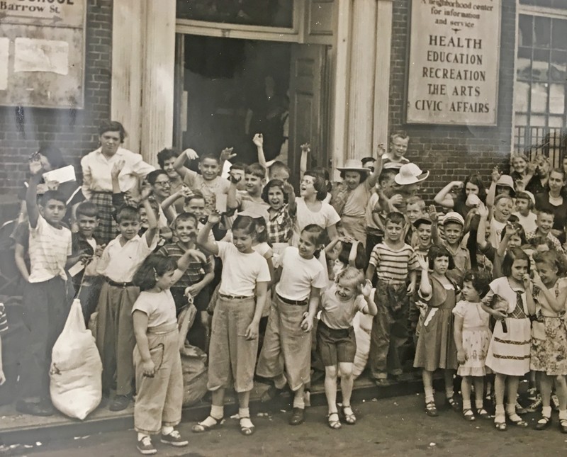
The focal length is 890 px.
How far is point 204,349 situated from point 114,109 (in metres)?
1.93

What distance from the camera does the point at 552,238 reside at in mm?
7809

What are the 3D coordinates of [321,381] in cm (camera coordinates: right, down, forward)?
(31, 123, 713)

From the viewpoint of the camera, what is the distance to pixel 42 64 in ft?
20.5

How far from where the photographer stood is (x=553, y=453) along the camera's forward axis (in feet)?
21.3

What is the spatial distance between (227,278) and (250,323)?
0.37 meters

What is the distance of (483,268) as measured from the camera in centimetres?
762

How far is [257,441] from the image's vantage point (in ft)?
20.7

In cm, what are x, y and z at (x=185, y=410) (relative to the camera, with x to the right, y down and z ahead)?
(-71, 132, 645)

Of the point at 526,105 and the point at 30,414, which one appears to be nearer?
the point at 30,414

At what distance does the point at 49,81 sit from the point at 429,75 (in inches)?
131

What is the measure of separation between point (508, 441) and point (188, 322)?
8.40 feet

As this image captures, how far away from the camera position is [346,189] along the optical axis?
7566mm

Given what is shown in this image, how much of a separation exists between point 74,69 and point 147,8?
0.80m

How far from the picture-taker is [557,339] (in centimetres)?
694

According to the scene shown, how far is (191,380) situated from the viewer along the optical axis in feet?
21.3

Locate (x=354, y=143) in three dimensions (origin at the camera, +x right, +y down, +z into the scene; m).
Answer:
(0.62, -0.74, 7.76)

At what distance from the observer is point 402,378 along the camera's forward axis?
7.49m

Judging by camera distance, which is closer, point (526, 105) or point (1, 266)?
point (1, 266)

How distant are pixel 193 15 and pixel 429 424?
381 cm

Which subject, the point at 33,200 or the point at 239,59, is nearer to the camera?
the point at 33,200
